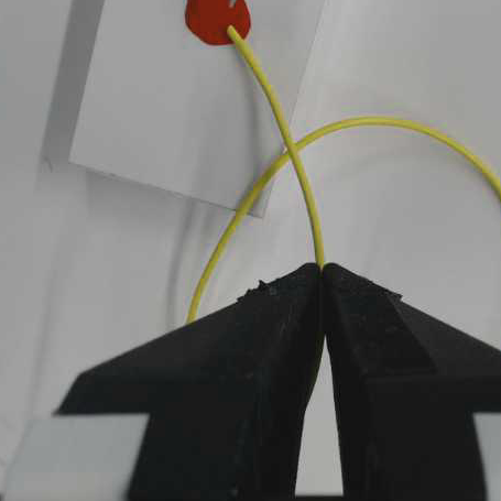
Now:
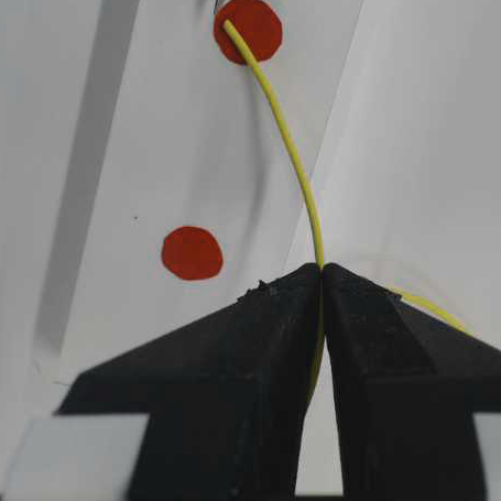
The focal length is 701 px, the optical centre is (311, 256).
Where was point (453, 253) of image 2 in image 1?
[490, 42]
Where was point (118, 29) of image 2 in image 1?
out of view
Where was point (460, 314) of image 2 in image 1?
[498, 110]
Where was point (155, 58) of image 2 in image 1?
out of view
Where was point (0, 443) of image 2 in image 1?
[6, 251]
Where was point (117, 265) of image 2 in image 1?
[137, 28]
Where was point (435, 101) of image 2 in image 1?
out of view
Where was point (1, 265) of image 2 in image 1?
[13, 46]
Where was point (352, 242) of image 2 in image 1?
[384, 27]
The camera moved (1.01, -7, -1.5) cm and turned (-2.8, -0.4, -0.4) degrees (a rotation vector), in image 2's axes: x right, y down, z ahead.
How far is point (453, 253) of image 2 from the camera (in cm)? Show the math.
In image 1: (490, 42)
Lens distortion: small
Without the rotation = (490, 42) rotated by (2.8, 0.4, 0.4) degrees = (500, 5)
Disparity in y = 5 - 253 = -248 px
Pixels from centre = 5 - 256 = -251 px
Depth = (focal length × move down - pixels from centre × move ahead) / disparity = (701 × (-7) - (-251) × (-1.5)) / (-248) = (-4907 - 376.5) / (-248) = -5283.5 / (-248) = 21.3 cm
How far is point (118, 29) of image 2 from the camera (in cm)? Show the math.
In image 1: out of view, so can't triangulate
Estimated depth ≈ 18.4 cm
